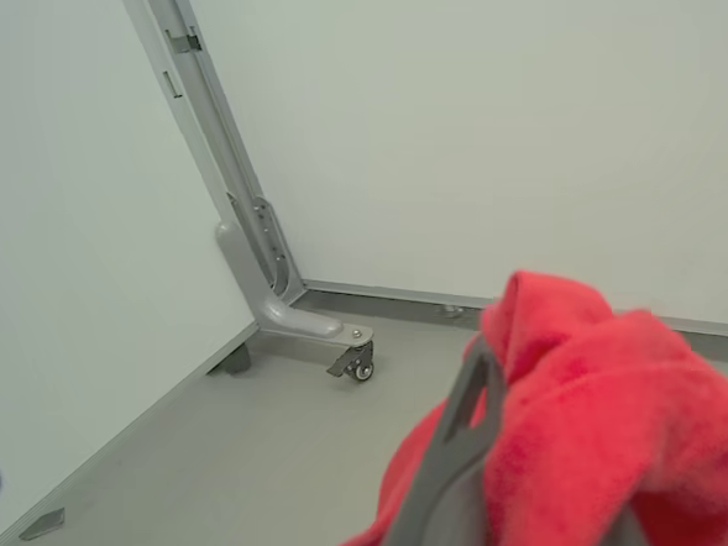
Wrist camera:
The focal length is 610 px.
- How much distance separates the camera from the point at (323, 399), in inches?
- Depth: 37.4 in.
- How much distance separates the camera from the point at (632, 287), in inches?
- About 29.8 in.
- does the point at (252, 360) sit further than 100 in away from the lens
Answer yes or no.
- no
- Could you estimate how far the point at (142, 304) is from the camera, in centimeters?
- Looks like 88.3 cm.
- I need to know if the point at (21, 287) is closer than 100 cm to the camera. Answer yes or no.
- yes
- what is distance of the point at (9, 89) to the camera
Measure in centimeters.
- Looks like 73.8 cm.
